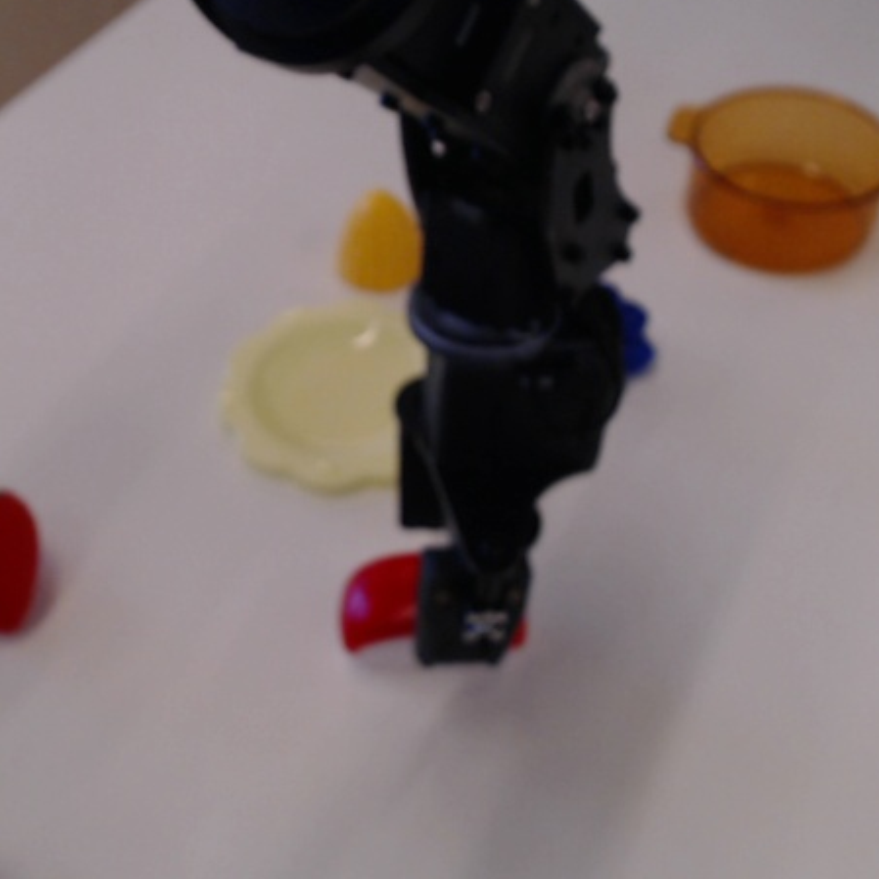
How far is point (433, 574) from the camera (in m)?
0.32
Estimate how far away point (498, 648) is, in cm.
35.4
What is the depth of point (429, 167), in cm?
29.4
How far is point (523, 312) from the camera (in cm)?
29.5
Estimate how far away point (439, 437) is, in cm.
32.2
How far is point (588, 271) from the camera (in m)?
0.30
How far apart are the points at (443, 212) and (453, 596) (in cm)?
10.4
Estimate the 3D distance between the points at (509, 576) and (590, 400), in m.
0.05
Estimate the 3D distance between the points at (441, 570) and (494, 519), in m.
0.02
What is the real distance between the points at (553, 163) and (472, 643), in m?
0.15
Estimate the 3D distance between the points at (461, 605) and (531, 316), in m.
0.08
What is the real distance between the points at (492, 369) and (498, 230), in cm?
4.2
